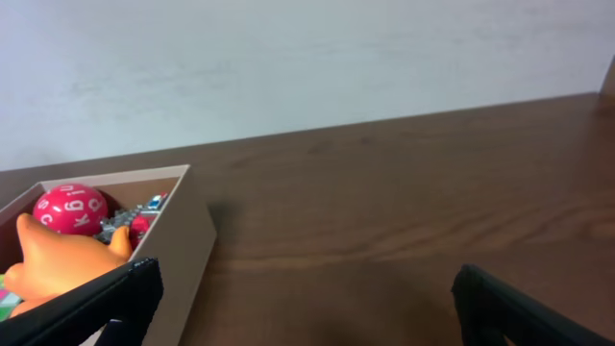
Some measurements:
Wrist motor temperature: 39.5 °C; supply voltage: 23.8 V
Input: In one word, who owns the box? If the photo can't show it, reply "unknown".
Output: Unknown
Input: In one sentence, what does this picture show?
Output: A box of colorful items sits on a dark brown wooden surface in front of a pale wall, with dark gripper fingers at the bottom of the view.
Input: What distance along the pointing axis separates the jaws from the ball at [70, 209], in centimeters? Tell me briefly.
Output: 19.9 cm or so.
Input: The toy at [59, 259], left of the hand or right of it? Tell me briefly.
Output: Going by the photo, left.
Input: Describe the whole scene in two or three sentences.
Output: A dark brown wooden surface fills most of the view, with a plain pale wall behind it. At the left is an open box holding a pinkish-red ball with markings, an orange rubbery-looking figure and some other colorful items. Two dark gripper fingers reach in from the bottom edge, and the surface between them is empty.
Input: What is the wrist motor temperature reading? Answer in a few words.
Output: 39.5 °C
